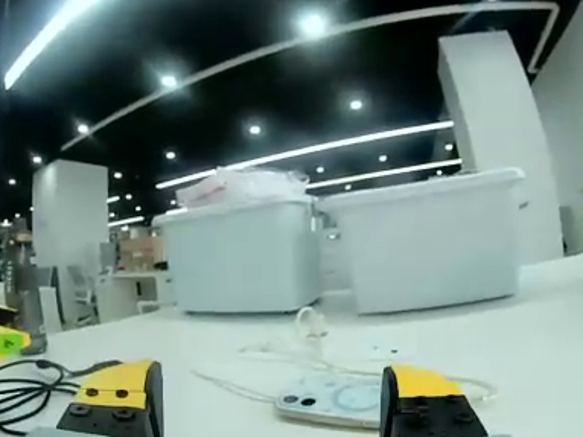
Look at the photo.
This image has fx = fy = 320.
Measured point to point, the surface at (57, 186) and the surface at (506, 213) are 5.37 meters apart.
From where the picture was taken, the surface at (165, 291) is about 2.95 meters away.
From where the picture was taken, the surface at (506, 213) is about 0.50 meters away.
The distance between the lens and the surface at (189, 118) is 4.31 meters.
